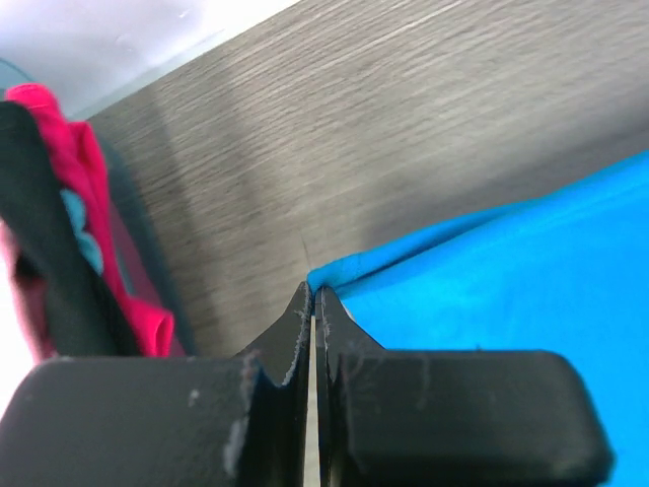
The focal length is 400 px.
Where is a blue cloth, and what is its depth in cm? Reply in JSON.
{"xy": [73, 202], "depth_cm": 16.2}
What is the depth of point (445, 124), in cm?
21.2
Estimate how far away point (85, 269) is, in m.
0.156
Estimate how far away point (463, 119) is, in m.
0.209
